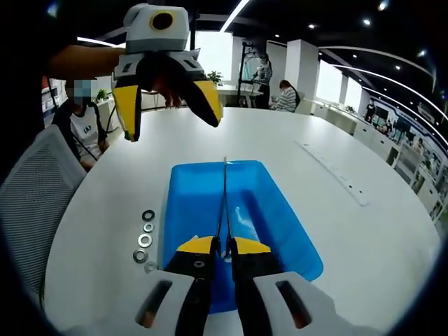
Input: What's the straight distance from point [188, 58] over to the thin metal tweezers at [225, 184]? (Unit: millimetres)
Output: ~178 mm
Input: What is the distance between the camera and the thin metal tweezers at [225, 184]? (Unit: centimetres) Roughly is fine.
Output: ~21 cm
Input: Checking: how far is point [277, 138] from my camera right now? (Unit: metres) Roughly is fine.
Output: ~0.43 m
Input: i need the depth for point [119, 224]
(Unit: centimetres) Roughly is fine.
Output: ~16 cm
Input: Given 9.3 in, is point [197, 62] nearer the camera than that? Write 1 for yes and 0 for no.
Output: 1
